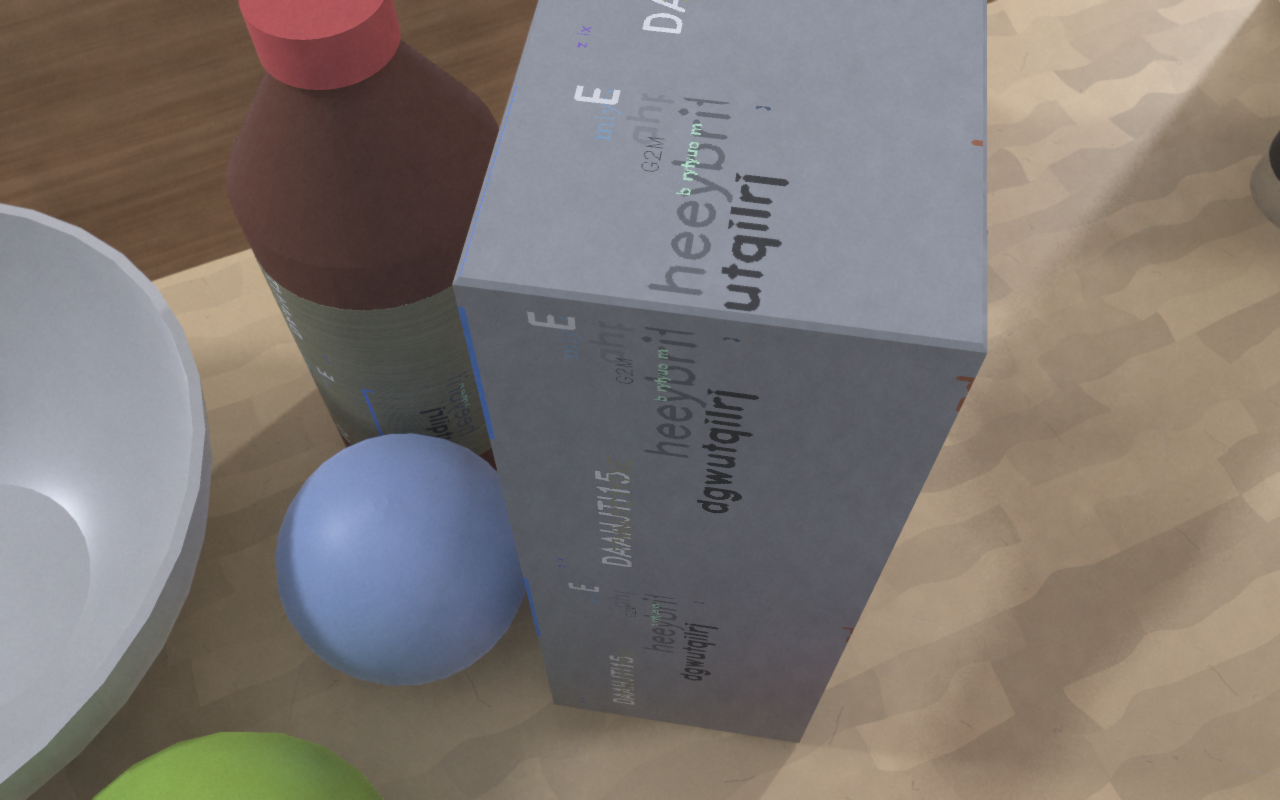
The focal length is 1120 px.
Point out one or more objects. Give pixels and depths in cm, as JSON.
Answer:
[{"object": "ball", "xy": [400, 560], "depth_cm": 26.7}, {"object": "box", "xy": [724, 331], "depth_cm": 14.4}]

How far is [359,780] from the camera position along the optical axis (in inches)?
10.09

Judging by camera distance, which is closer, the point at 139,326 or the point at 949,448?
the point at 139,326

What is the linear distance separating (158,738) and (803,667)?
182 mm

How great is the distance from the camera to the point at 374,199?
0.802 feet

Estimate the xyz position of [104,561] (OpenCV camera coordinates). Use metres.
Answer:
(-0.158, 0.048, 0.330)

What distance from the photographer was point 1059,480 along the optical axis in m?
0.349

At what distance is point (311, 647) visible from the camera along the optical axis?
0.284 metres

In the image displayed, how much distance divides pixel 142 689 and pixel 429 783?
3.44 inches

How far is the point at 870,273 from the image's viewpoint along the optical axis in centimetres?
14.5

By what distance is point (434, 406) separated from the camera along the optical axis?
1.002 ft

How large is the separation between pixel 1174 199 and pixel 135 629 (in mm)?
368

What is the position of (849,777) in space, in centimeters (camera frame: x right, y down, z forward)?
(5.7, 10.2, 30.3)

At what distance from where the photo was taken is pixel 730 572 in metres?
0.212

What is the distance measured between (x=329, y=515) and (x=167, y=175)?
584 millimetres

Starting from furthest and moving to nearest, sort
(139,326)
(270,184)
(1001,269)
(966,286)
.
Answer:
(1001,269)
(139,326)
(270,184)
(966,286)

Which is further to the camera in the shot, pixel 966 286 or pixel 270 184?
pixel 270 184

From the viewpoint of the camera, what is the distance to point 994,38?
1.481ft
